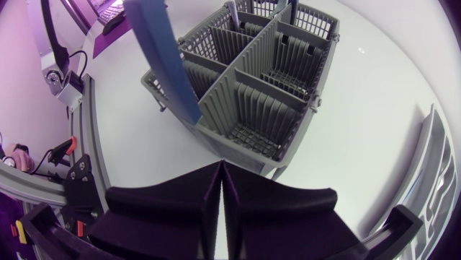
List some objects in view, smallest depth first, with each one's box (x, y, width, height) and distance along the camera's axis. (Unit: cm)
- purple mouse pad: [93, 19, 38, 39], 48.5 cm
- black computer mouse: [102, 16, 23, 19], 49.8 cm
- keyboard: [98, 3, 27, 22], 61.1 cm

